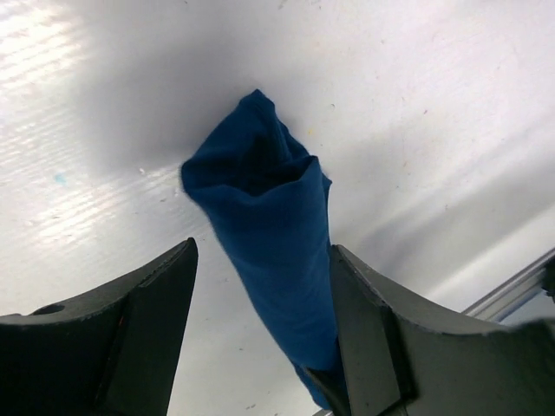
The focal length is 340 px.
<question>If you stretched a string from the surface at 352,87 straight to the surface at 447,20, how long would it be?</question>
<answer>roughly 3.2 inches</answer>
<question>Find how much deeper the surface at 180,369 is than the surface at 143,29 in this image.</question>
<answer>roughly 4.3 inches</answer>
<question>Between the surface at 271,313 and the surface at 361,321, which is nearer the lens?</question>
<answer>the surface at 361,321</answer>
